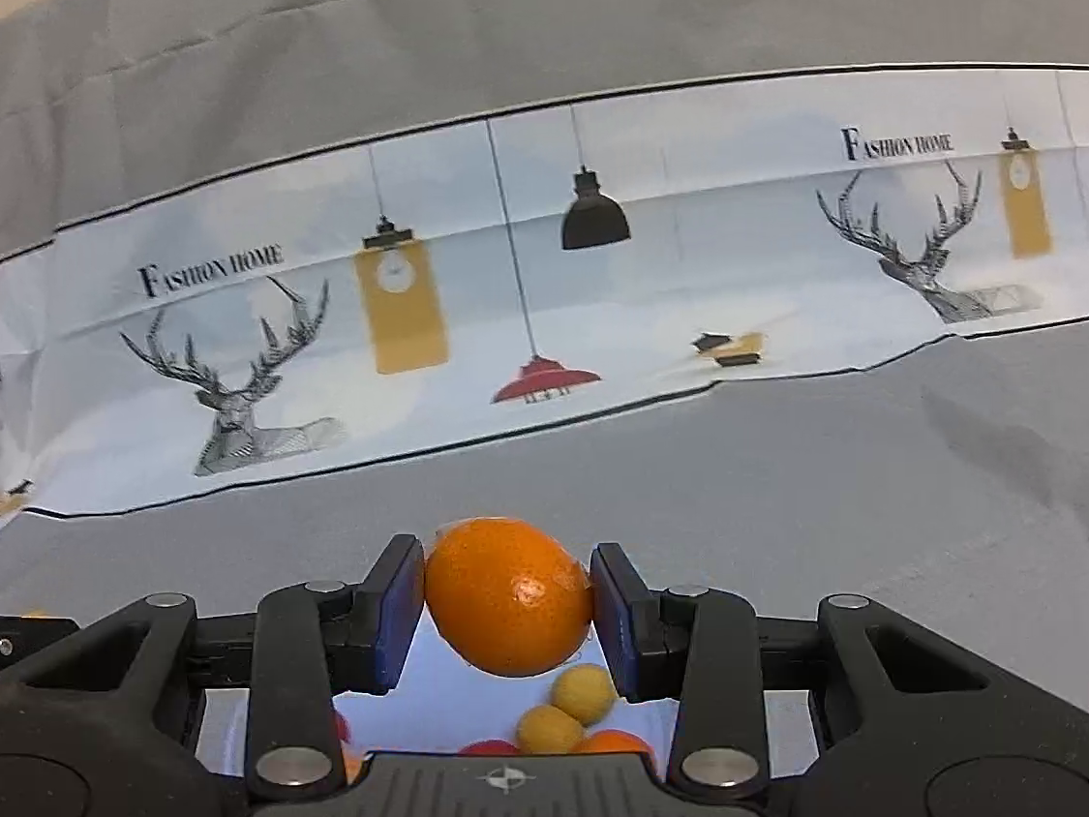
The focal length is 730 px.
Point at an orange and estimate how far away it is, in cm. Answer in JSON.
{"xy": [511, 595], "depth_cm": 12.7}
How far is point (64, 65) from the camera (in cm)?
51.5
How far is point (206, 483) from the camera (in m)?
0.502
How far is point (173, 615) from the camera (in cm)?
8.6
